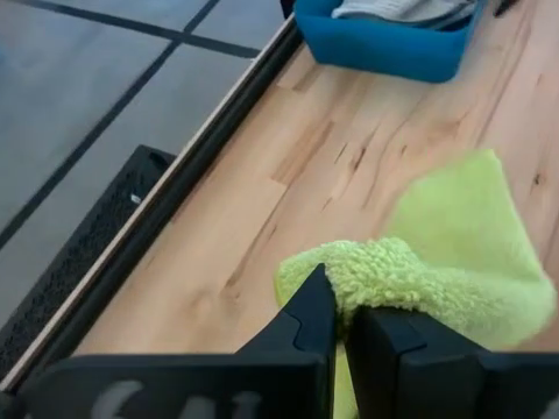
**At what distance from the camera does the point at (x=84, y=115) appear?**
~189.7 cm

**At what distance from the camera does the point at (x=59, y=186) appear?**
~170.4 cm

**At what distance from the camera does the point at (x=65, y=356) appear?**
~34.4 cm

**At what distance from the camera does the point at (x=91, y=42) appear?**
~221.4 cm

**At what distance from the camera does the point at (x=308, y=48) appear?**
~46.9 cm

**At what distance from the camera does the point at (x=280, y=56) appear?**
~45.5 cm

